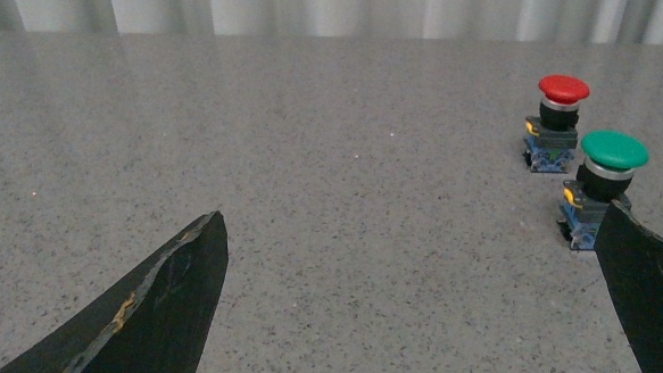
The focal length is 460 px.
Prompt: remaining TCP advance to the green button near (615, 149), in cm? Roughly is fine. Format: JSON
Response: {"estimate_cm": 16}

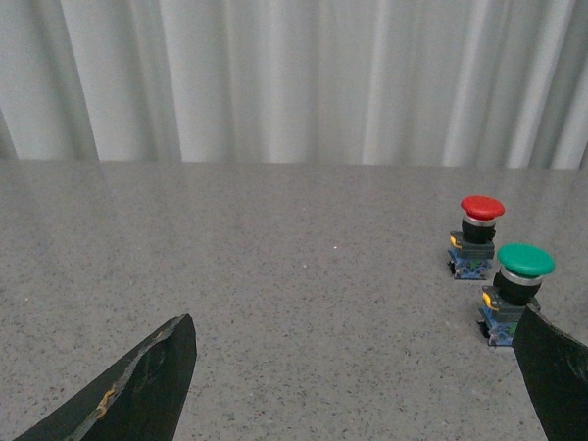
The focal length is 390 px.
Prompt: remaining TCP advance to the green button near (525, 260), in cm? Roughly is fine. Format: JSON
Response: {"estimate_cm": 16}

